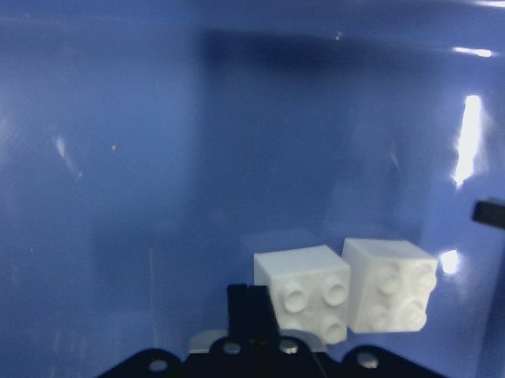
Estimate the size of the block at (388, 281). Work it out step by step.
Physical size ≈ 3.7 cm
Edge pixels: (386, 331), (390, 240)
Apparent size = √((390 − 386)² + (331 − 240)²) = 91 px
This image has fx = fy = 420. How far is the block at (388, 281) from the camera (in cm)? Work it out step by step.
Depth = focal length × physical size / apparent size = 420 × 3.7 / 91 = 17.1 cm
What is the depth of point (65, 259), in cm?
15.5
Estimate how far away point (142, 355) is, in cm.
10.7
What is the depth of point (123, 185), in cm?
15.4
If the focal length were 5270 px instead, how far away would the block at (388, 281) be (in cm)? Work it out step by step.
Depth = focal length × physical size / apparent size = 5270 × 3.7 / 91 = 214.3 cm
